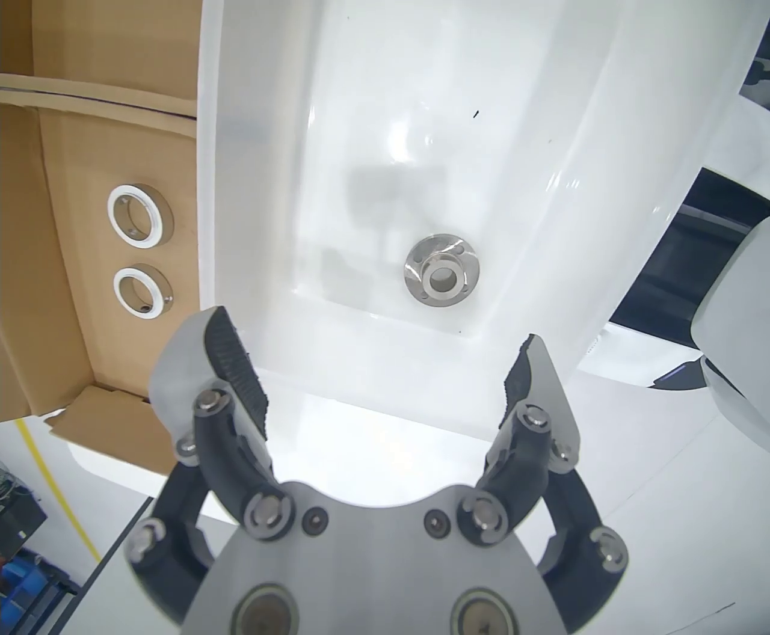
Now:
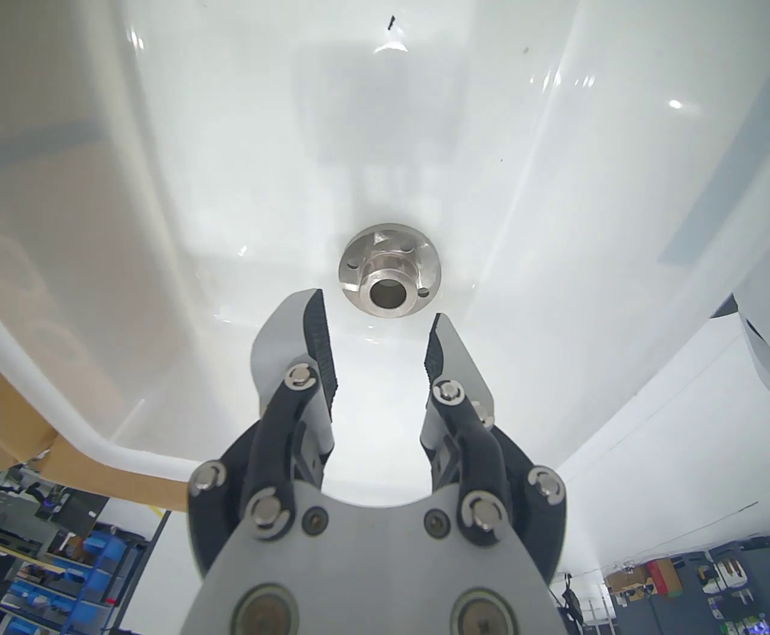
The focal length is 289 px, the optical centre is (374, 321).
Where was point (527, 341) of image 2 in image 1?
hidden
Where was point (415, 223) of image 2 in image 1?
[467, 237]
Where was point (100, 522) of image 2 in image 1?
[25, 548]
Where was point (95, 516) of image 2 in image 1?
[24, 538]
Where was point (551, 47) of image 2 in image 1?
[565, 142]
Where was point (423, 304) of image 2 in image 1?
[461, 298]
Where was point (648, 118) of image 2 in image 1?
[622, 189]
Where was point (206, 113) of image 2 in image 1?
[346, 143]
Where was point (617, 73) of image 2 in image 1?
[603, 160]
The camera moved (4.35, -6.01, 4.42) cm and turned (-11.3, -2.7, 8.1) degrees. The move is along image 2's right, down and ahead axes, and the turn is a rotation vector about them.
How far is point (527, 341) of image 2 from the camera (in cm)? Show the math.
In image 1: hidden, so can't triangulate
Depth by eye ~ 19.3 cm
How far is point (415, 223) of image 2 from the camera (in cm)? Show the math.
In image 1: (467, 237)
Lens distortion: small
With the camera's turn undone = (467, 237) rotated by (11.3, 2.7, -8.1) degrees = (473, 153)
Disparity in y = 153 - 223 = -70 px
Pixels from centre = 153 - 321 = -168 px
Depth = (focal length * move down - pixels from centre * move ahead) / disparity = (289 * (-6.01) - (-168) * 4.42) / (-70) = (-1736.89 - (-742.56)) / (-70) = -994.33 / (-70) = 14.2 cm
